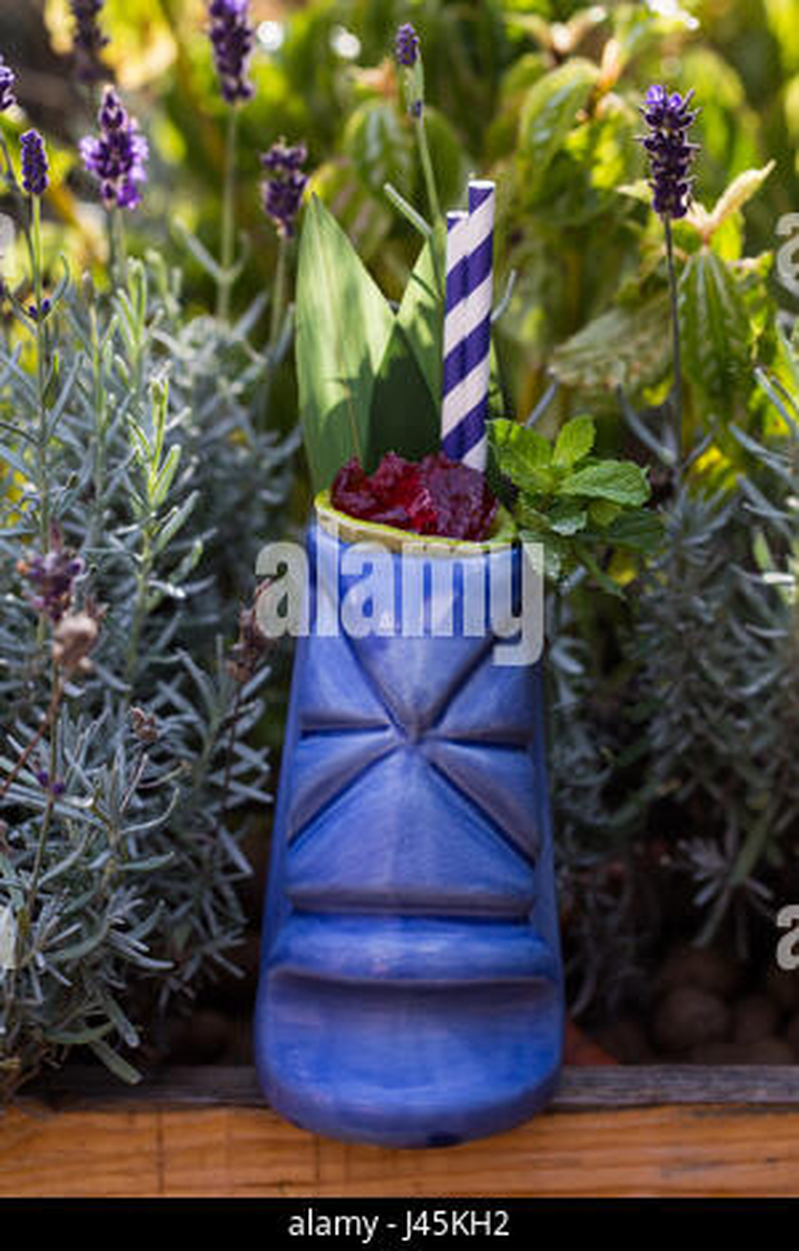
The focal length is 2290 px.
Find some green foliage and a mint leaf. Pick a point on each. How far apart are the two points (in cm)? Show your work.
Green foliage: pixel (363, 355), depth ≈ 69.1 cm
Mint leaf: pixel (608, 483), depth ≈ 64.5 cm
Difference in the image plane ≈ 8.1 cm
Depth difference = 69.1 − 64.5 = 4.6 cm
Straight-line distance = √(difference in the image plane² + depth difference²) = √(8.1² + 4.6²) = 9.3 cm
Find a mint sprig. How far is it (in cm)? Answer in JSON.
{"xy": [573, 499], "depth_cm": 65.0}
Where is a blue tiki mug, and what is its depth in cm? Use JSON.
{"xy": [411, 866], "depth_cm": 63.5}
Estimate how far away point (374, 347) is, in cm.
69.7
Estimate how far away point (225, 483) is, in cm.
80.9
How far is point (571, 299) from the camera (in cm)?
87.5
